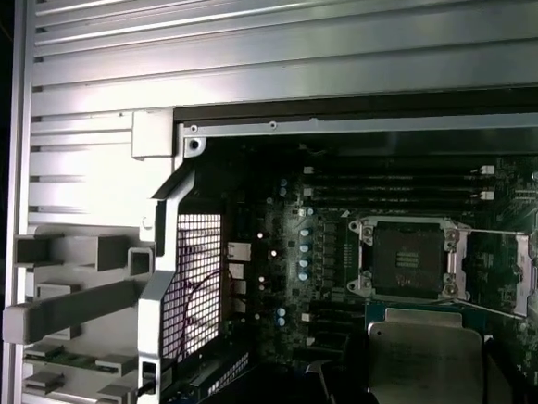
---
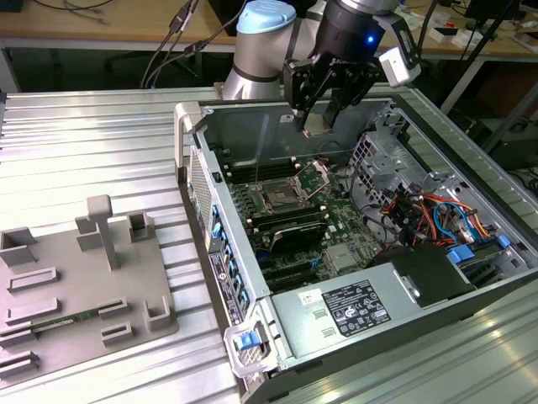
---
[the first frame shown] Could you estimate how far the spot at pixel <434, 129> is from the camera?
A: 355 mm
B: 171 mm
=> B
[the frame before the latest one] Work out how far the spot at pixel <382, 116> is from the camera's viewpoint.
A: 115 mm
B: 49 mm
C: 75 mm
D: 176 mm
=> D
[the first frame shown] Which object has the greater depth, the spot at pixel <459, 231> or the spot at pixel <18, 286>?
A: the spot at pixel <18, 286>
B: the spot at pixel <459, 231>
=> A
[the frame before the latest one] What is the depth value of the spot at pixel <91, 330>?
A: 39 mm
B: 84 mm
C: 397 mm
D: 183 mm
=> C
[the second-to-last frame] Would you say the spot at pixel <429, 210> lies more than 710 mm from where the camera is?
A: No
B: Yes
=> A
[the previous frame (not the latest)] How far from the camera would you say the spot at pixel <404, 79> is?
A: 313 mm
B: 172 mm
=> A
